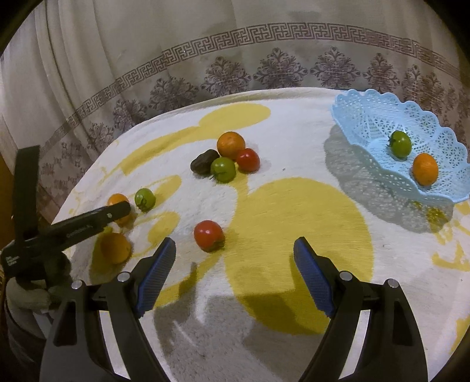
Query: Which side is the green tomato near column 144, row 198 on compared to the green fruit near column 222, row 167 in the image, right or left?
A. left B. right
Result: A.
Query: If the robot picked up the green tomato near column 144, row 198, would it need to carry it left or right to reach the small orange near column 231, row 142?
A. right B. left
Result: A.
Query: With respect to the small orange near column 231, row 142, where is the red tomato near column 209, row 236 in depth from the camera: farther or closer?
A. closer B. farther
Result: A.
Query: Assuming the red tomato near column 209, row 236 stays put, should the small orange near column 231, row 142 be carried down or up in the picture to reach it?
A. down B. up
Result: A.
